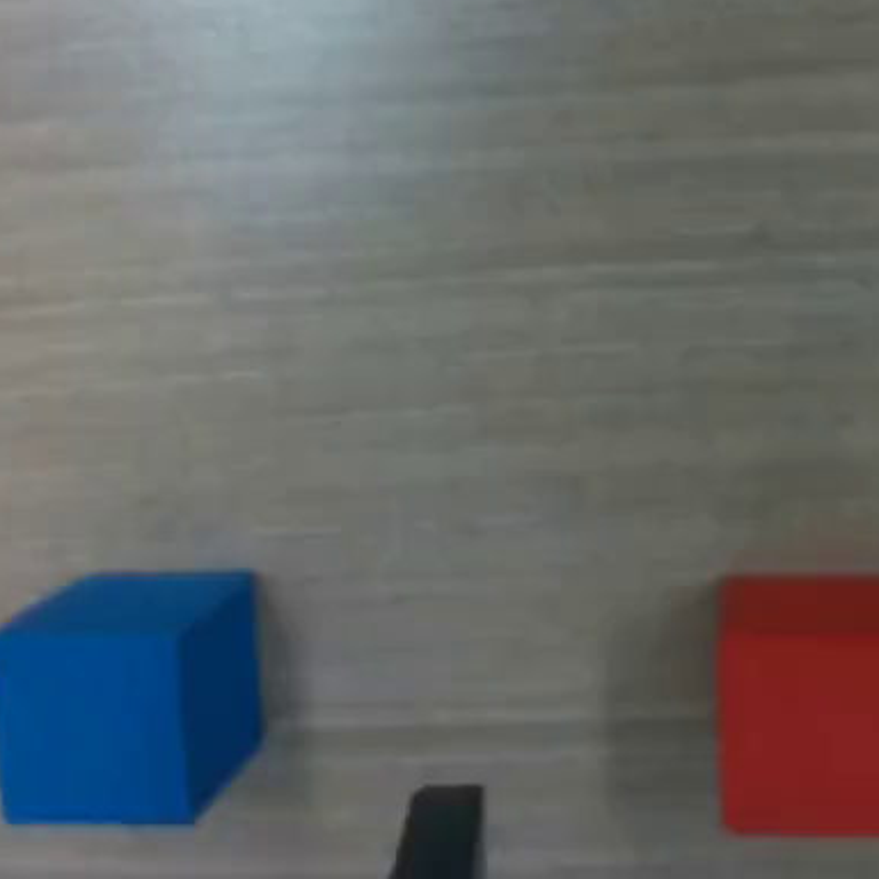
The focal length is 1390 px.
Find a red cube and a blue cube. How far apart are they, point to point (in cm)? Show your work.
Red cube: pixel (827, 701), depth ≈ 16.6 cm
Blue cube: pixel (124, 697), depth ≈ 17.4 cm
Difference across the image ≈ 8.6 cm
Depth difference = 17.4 - 16.6 = 0.8 cm
Distance = √(difference across the image² + depth difference²) = √(8.6² + 0.8²) = 8.6 cm
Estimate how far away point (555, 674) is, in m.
0.197
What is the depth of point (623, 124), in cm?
18.7
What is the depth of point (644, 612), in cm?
19.5
